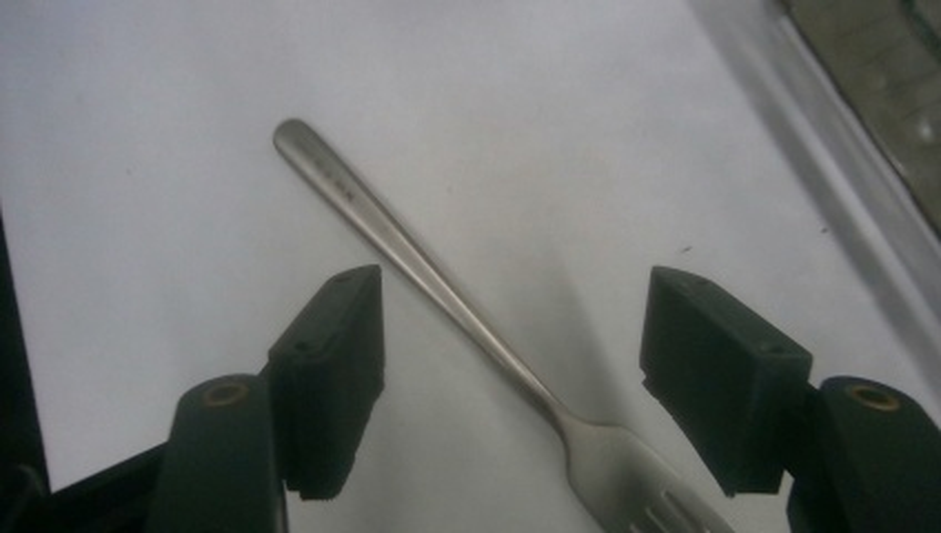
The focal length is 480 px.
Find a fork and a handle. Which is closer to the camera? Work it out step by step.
Fork: pixel (631, 491), depth ~ 12.6 cm
Handle: pixel (311, 158), depth ~ 15.3 cm
Depths: 12.6 < 15.3
Closer to the camera: fork
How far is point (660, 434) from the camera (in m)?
0.131
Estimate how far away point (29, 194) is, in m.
0.164
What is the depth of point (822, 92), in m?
0.145
